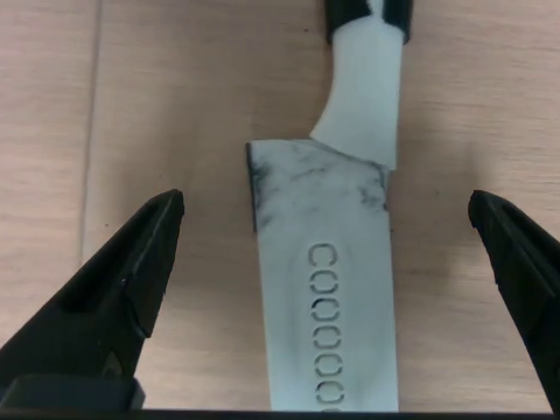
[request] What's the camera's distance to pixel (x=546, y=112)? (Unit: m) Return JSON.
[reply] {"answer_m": 0.151}
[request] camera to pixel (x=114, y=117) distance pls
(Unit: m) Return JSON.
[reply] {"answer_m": 0.157}
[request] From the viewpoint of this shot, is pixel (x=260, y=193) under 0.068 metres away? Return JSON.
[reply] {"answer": false}
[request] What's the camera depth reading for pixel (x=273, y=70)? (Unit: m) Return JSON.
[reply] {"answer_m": 0.155}
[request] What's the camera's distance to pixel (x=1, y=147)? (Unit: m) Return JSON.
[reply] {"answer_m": 0.158}
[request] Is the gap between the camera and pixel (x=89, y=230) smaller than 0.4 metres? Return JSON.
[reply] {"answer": true}
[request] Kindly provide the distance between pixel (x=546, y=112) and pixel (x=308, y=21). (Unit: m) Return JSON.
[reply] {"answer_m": 0.105}
